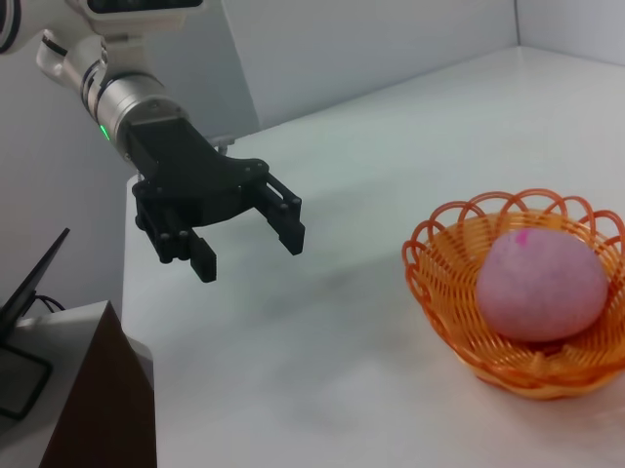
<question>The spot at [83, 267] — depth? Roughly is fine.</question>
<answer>104 cm.</answer>
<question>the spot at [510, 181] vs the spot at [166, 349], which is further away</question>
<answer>The spot at [510, 181].</answer>
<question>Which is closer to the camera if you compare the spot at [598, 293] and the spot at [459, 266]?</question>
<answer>The spot at [598, 293].</answer>
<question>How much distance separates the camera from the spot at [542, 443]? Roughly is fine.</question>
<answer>28 cm.</answer>
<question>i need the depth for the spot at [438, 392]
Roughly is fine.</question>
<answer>32 cm.</answer>
